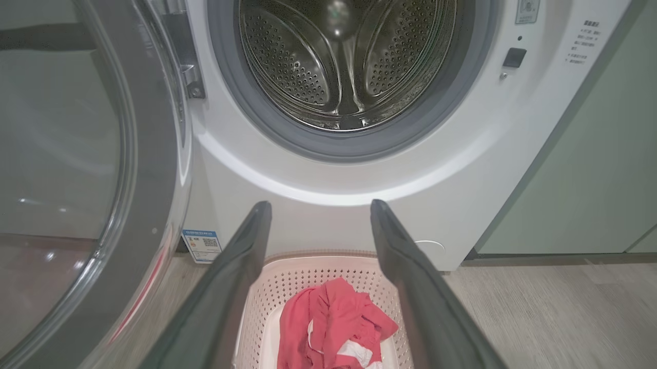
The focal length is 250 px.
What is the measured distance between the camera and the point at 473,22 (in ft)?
0.933

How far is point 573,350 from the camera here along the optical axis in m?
0.503

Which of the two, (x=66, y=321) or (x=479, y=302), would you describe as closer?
(x=66, y=321)

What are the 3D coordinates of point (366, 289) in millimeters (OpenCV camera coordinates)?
(78, 192, 510)

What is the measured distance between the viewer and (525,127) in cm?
35.0

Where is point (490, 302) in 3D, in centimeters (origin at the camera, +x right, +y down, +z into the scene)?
(38.9, 25.8, 58.5)

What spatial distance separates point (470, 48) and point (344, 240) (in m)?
0.375

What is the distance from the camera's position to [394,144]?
388 millimetres

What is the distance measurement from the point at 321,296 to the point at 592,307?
2.291 ft

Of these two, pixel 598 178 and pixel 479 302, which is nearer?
pixel 598 178

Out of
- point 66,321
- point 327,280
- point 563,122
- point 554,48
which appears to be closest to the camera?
point 66,321

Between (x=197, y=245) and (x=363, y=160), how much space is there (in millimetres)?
399

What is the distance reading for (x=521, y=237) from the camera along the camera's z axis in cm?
54.2

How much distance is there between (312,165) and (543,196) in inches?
17.35

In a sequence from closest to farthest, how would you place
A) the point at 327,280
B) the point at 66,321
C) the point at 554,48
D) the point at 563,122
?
the point at 66,321 < the point at 554,48 < the point at 563,122 < the point at 327,280

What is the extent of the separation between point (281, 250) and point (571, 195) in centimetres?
58.6

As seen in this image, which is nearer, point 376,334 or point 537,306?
point 376,334

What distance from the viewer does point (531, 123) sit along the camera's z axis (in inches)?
13.66

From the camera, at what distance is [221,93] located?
340 mm

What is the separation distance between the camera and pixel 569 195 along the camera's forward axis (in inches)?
18.11

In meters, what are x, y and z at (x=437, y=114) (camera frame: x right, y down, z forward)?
(0.158, -0.117, 0.358)

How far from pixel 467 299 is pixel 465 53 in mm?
537

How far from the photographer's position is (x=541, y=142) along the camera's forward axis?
0.368 m
